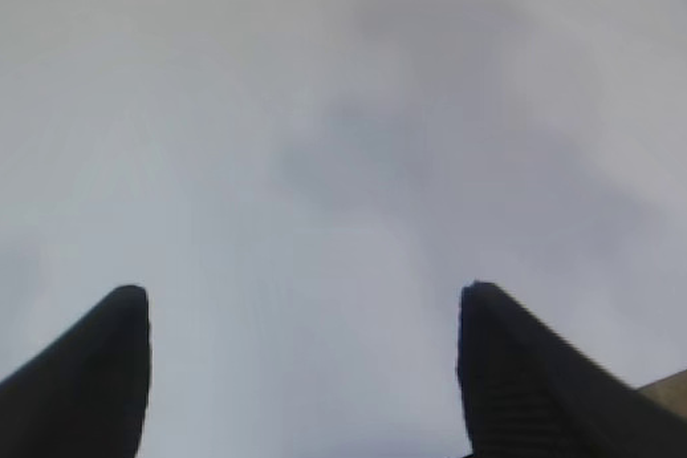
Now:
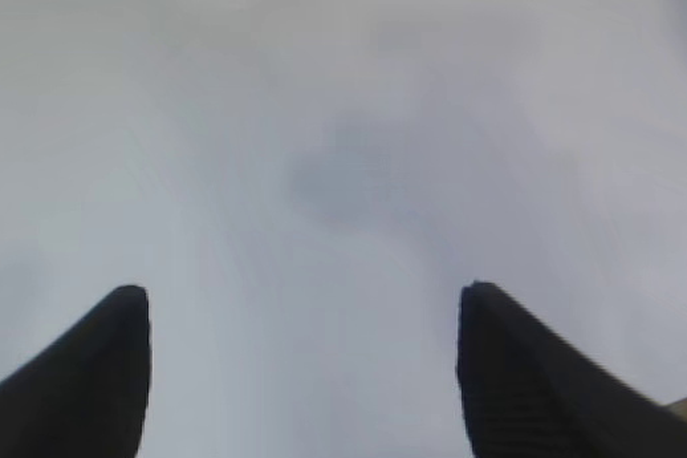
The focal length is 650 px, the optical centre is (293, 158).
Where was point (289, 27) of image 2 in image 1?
[280, 1]
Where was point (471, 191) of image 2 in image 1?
[462, 169]
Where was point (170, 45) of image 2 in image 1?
[158, 19]
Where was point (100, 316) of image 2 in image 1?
on the gripper
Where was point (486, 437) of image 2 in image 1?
on the gripper
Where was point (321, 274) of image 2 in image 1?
[310, 251]
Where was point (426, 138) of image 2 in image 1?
[417, 116]
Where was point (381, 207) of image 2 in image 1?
[371, 185]
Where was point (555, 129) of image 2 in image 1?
[547, 107]
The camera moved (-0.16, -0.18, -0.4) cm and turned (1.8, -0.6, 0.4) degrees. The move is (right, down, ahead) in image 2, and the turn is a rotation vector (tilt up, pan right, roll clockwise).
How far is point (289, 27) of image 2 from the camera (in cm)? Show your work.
In image 1: (280, 1)
Lens distortion: small
With the camera's turn undone = (280, 1) rotated by (-1.8, 0.6, -0.4) degrees = (286, 23)
Parallax in y = 23 - 27 = -4 px, too small to triangulate
Depth ≈ 42.3 cm
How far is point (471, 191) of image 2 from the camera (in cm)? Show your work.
In image 1: (462, 169)
Lens distortion: small
With the camera's turn undone = (462, 169) rotated by (-1.8, 0.6, -0.4) degrees = (470, 188)
Parallax in y = 188 - 191 = -3 px, too small to triangulate
Depth ≈ 39.7 cm
